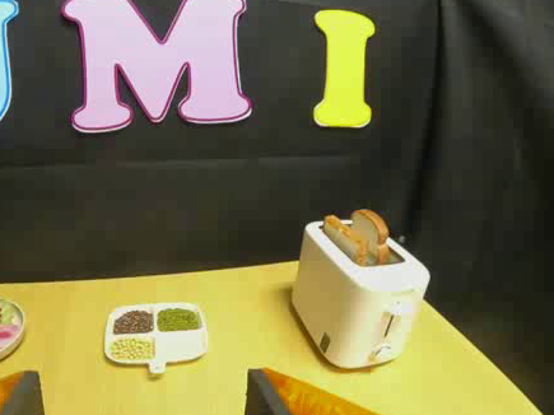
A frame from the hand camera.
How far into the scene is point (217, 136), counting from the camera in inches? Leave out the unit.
30.4

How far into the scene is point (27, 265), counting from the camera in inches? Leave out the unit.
28.1

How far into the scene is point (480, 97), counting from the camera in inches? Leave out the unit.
35.8

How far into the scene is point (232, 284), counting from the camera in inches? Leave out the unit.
30.9

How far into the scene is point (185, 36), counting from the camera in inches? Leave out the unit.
27.0

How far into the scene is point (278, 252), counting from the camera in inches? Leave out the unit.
35.8

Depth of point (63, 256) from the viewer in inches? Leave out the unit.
29.0

